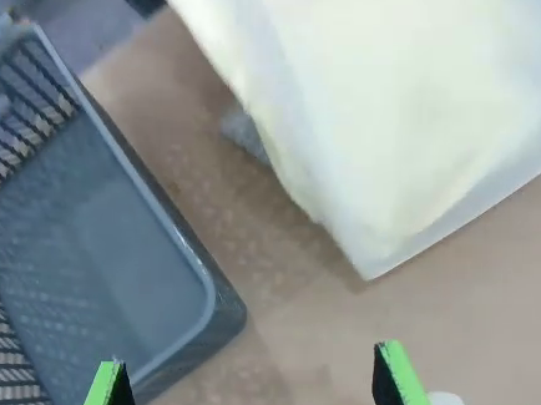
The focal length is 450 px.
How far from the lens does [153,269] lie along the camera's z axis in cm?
37.7

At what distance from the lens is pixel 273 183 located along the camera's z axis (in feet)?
1.254

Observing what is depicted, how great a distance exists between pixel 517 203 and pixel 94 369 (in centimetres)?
39.1

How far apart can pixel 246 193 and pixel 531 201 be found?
0.805 feet

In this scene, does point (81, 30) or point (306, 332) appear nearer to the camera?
point (306, 332)

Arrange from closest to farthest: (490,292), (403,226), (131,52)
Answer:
(403,226)
(490,292)
(131,52)

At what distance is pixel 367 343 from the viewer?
1.087 feet

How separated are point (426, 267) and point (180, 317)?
0.204 meters

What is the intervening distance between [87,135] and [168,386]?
259 millimetres

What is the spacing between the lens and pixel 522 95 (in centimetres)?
24.6

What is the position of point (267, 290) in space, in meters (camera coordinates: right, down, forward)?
(-0.002, 0.071, 0.357)

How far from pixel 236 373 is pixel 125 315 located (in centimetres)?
11.0

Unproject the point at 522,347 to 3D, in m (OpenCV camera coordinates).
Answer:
(0.202, 0.110, 0.307)

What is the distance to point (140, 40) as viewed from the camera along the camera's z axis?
1.508 ft

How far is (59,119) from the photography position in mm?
426

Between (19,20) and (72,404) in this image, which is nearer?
(72,404)

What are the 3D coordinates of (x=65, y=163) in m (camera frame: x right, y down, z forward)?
(-0.207, -0.041, 0.425)

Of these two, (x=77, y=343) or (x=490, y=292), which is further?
(x=77, y=343)

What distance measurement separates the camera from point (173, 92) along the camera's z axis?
42.9 cm

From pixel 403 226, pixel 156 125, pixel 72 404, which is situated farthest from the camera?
pixel 156 125

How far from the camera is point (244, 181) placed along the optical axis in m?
0.388

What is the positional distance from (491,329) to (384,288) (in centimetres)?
9.4

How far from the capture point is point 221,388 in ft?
1.115
